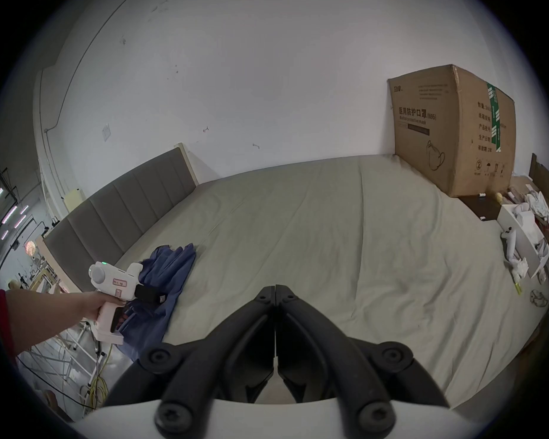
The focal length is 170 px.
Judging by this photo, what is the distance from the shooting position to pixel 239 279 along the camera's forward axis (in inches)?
14.81

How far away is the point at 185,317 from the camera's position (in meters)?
0.31

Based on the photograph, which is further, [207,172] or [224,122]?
[207,172]

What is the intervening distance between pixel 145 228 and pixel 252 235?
2.420 feet

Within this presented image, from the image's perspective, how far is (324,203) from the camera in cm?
56.1

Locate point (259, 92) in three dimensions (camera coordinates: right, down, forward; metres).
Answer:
(-0.088, -0.780, 0.840)

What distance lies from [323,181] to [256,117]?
0.63m

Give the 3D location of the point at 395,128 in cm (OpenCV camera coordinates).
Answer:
(75.6, -56.3, 76.3)

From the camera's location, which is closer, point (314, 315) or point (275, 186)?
point (314, 315)

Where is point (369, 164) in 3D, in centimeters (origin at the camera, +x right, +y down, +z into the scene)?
(50.7, -29.4, 77.9)

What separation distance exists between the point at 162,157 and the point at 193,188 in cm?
36.6

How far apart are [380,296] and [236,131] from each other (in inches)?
45.38

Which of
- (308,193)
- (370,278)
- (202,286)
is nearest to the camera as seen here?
(370,278)

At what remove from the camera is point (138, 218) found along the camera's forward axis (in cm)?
74.8

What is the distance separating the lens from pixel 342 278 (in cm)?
31.3

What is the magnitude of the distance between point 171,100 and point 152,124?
303 millimetres

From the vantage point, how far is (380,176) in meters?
0.64

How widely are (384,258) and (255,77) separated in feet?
3.67

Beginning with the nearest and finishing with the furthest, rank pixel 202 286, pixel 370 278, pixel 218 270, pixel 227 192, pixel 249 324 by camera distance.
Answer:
pixel 249 324
pixel 370 278
pixel 202 286
pixel 218 270
pixel 227 192

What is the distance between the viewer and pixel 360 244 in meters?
0.37

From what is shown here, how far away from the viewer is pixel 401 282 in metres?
0.26

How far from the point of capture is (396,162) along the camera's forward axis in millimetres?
741

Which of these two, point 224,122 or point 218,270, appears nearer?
point 218,270
